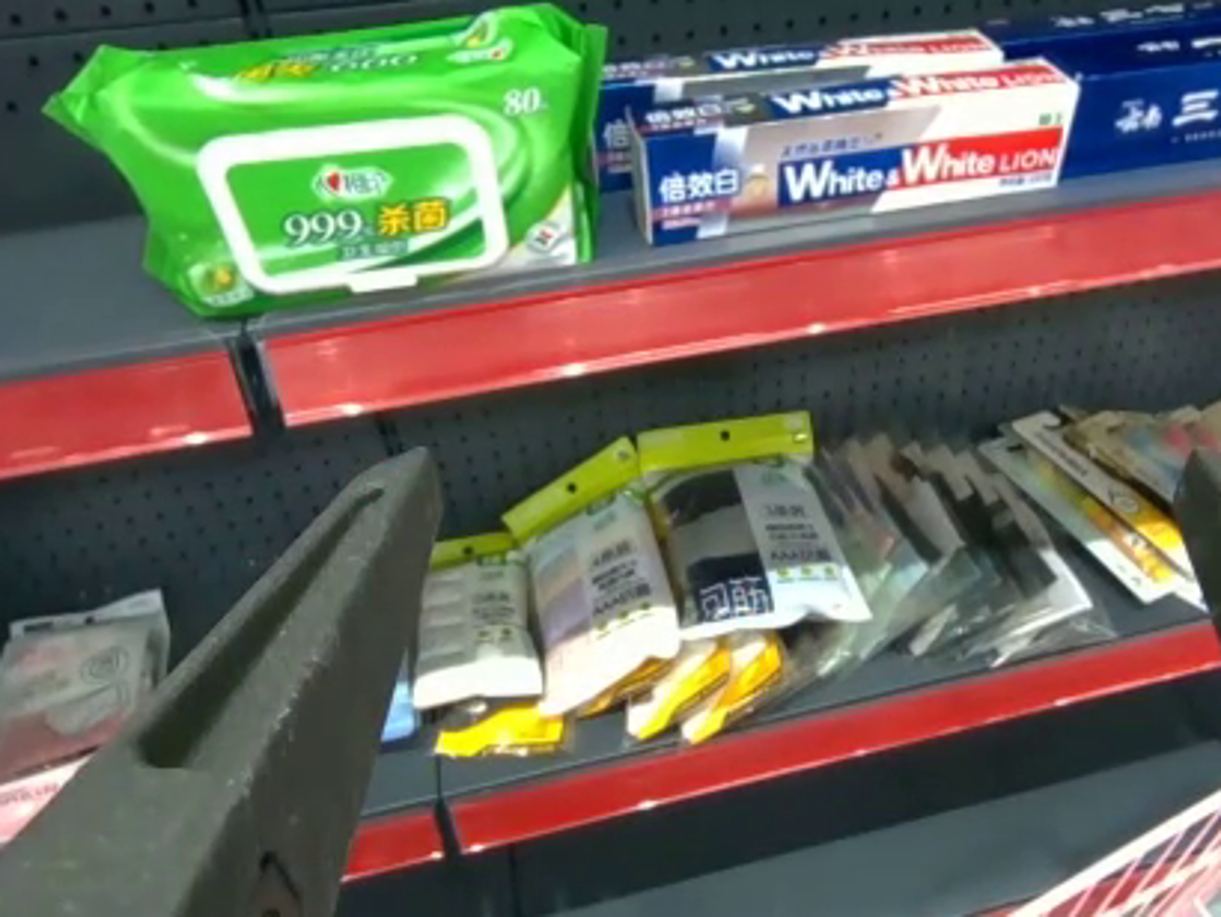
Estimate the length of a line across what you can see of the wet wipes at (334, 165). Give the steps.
Real size: about 18.6 cm
Endpoints: (128, 187), (590, 139)
Apparent size = sqrt((590 - 128)^2 + (187 - 139)^2) = 464 px
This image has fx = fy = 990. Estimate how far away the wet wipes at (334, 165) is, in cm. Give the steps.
Depth = focal length * real size / apparent size = 990 * 18.6 / 464 = 39.7 cm
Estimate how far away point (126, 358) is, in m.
0.432
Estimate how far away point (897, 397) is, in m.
0.924
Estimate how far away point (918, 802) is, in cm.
108.7
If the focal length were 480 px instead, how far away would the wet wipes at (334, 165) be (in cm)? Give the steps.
Depth = focal length * real size / apparent size = 480 * 18.6 / 464 = 19.2 cm
